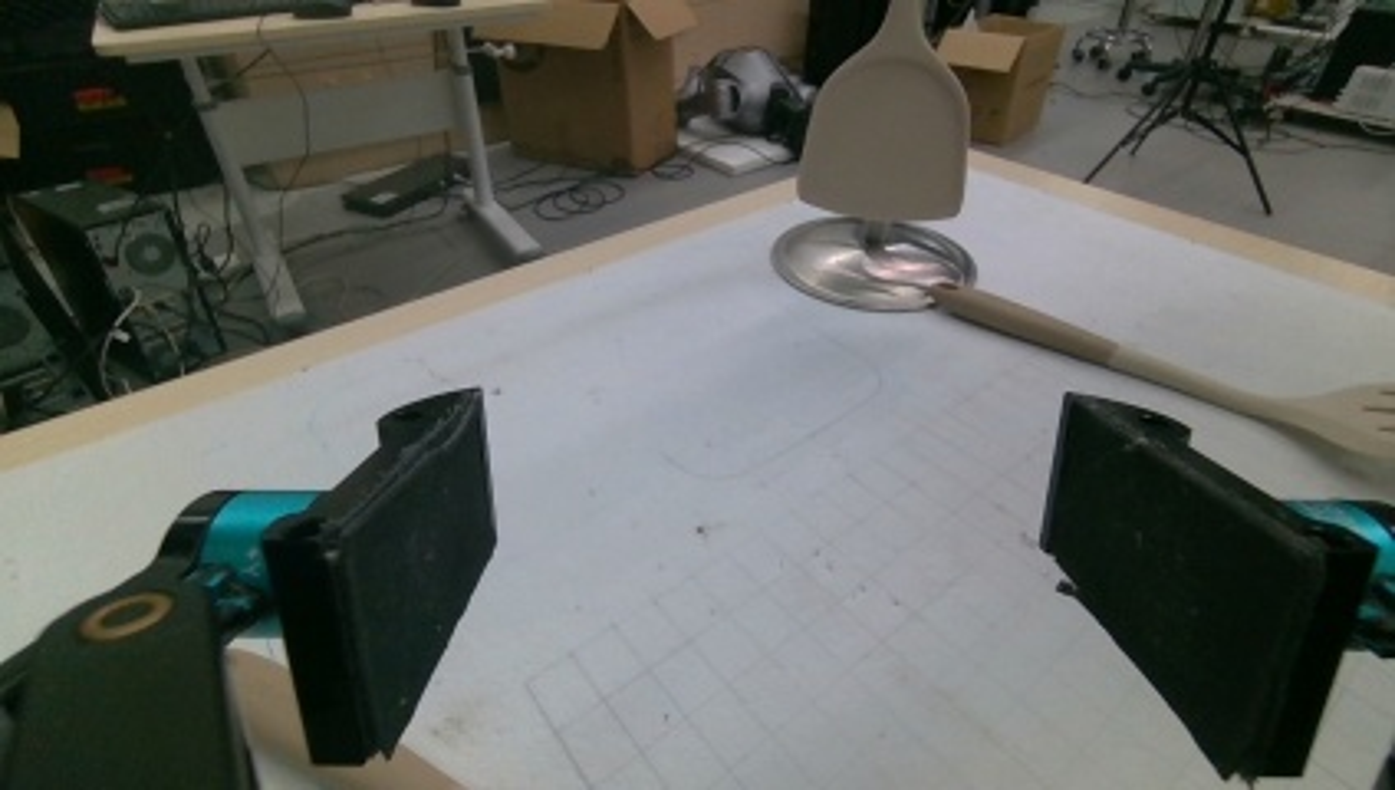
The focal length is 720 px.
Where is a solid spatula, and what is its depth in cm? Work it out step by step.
Location: (883, 159)
Opposite edges: (816, 104), (967, 115)
Size in pixels = √((967 − 816)² + (115 − 104)²) = 151 px
Real size ≈ 8.9 cm
Depth = focal length × real size / size in pixels = 720 × 8.9 / 151 = 42.4 cm
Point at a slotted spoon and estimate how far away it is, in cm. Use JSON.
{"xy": [1344, 419], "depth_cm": 35.3}
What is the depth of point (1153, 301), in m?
0.486
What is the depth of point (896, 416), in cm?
38.7
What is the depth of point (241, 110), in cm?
160.3
